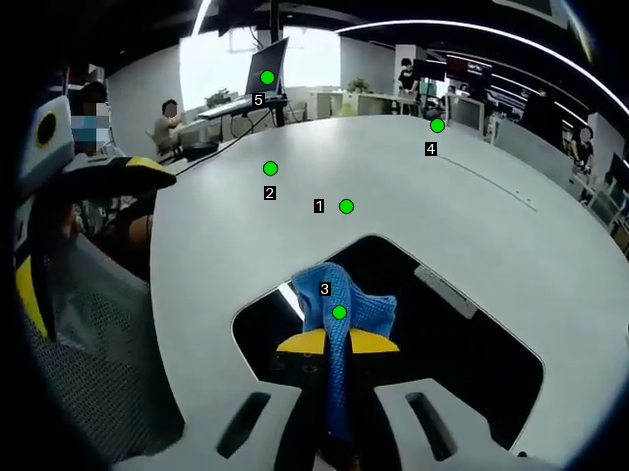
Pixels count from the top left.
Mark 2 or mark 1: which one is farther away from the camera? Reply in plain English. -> Mark 2 is further away.
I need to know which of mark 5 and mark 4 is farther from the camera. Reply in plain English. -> Mark 4 is more distant.
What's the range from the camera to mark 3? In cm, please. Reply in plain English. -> Estimated at 10.9 centimetres.
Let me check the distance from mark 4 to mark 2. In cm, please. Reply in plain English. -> They're about 91.5 centimetres apart.
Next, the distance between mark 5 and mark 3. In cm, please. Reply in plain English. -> ~83.5 centimetres
